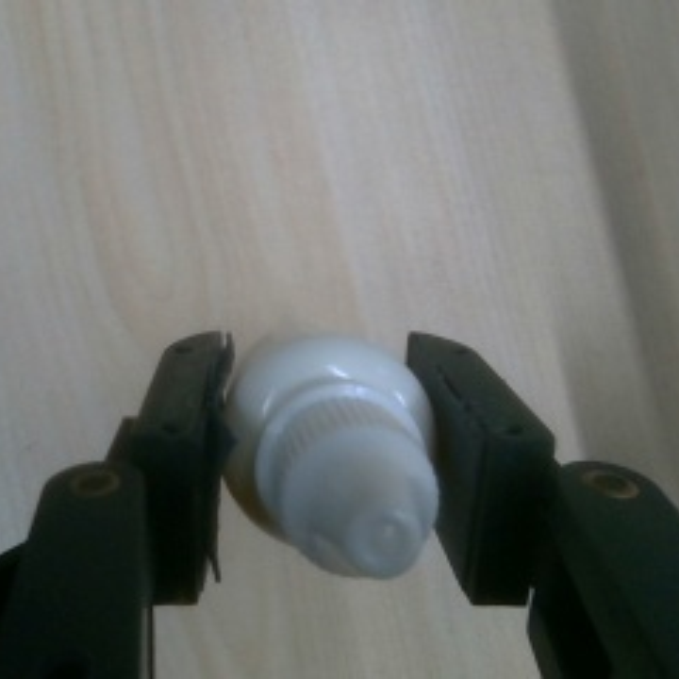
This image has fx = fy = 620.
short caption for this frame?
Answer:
Gripper around a white bottle
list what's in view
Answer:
white capped bottle, black gripper jaws, light wood-grain surface
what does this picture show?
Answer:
A black two-jaw gripper has a white plastic bottle with a ribbed cap between its jaws, above a pale wood-grain surface.
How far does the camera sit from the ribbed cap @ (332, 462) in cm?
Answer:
7.2 centimetres, roughly.
